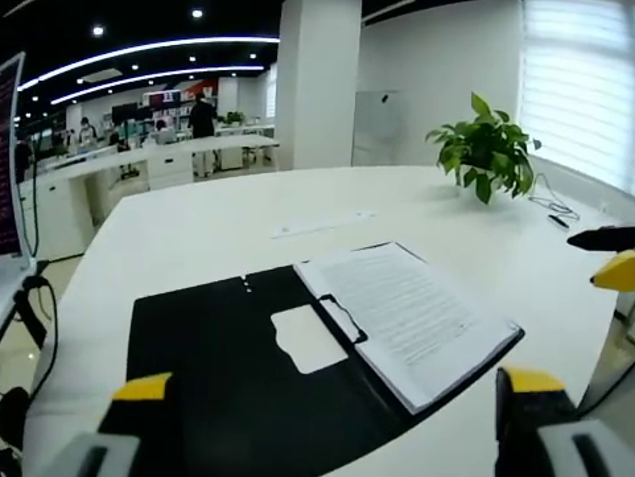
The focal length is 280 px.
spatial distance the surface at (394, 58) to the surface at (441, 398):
3850 mm
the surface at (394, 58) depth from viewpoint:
2999 mm
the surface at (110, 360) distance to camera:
249 mm
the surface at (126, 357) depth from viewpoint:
258 mm
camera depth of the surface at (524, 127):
1808 mm
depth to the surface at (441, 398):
227 mm
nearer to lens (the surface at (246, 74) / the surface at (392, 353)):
the surface at (392, 353)
